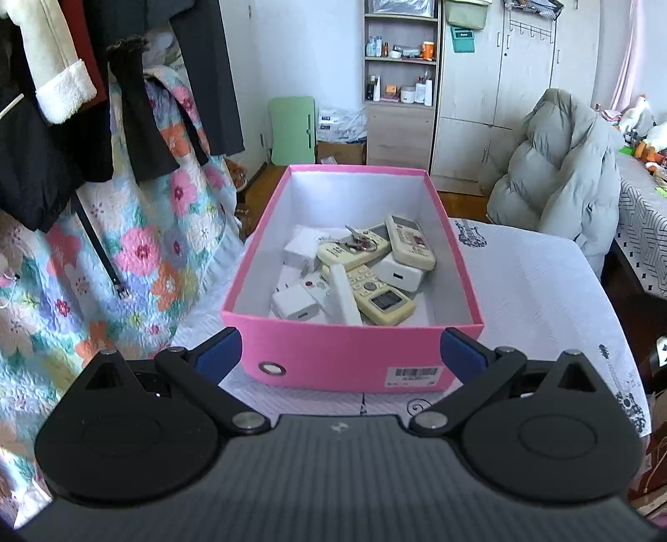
pixel (x=316, y=248) distance from viewpoint = 41.4 cm.
depth to pixel (x=378, y=60) = 176.0 cm.
distance from camera to pixel (x=273, y=387) = 28.6 cm.
distant one of pixel (x=557, y=246), pixel (x=254, y=136) = Pixel (x=254, y=136).
pixel (x=585, y=330) camera distance = 32.1 cm.
depth reading for pixel (x=468, y=230) = 50.0 cm.
point-to-point distance pixel (x=316, y=248)–pixel (x=557, y=246) = 43.3 cm.
